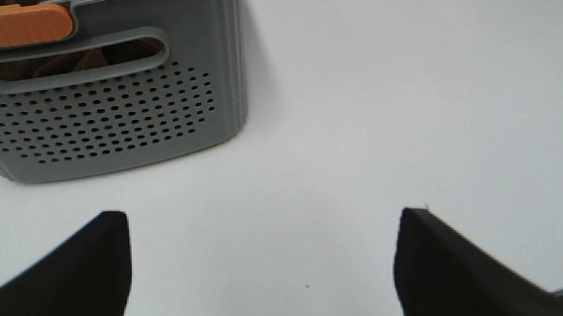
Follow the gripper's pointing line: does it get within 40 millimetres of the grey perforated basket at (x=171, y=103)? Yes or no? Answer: no
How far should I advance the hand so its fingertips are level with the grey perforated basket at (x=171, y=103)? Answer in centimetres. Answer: around 26.5 centimetres
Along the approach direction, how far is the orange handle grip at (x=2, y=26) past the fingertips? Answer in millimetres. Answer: around 183 millimetres
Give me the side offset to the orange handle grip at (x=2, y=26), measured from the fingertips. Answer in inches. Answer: left by 5.8 inches
